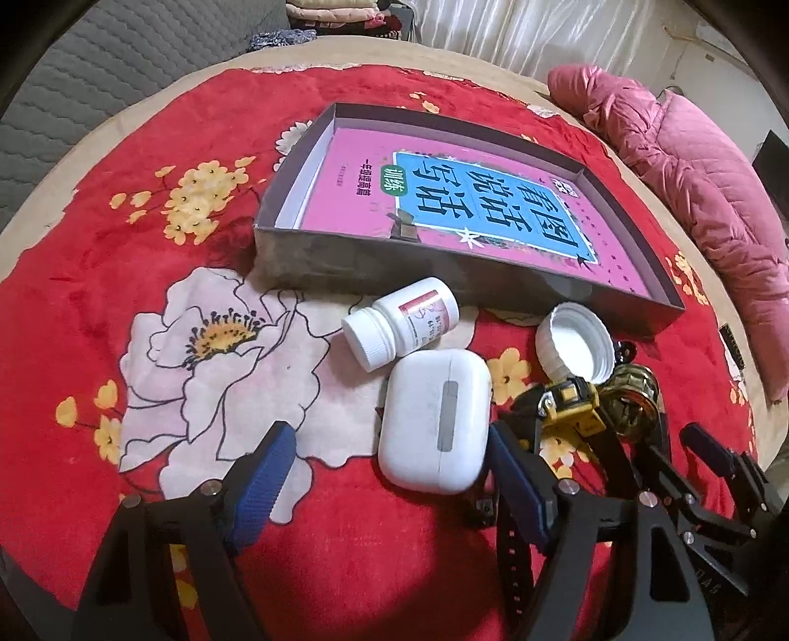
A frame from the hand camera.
On the image's horizontal axis, does the shallow dark box near [316, 257] fall left or right of the upturned white lid?

left

Pick the white earbud case near [435, 419] as your reference: is the upturned white lid to the left or to the right in the frame?

right

The spot occupied by the shallow dark box near [316, 257] is where the small white pill bottle near [401, 322] needs to end up; what move in the camera's left/right, up/down and forward/back directions gets it there? Measure in millimeters. A rough figure will do. Use signs: + is right and up and forward.

-38, +31, +11

Look at the shallow dark box near [316, 257]: is the pink book to its left or its right in the photo?

right

Quick check: is the white earbud case near [435, 419] more than 22 millimeters wide?

yes

If a person carried the small white pill bottle to the pink book, would they be moving it farther from the camera or closer to the camera?

farther

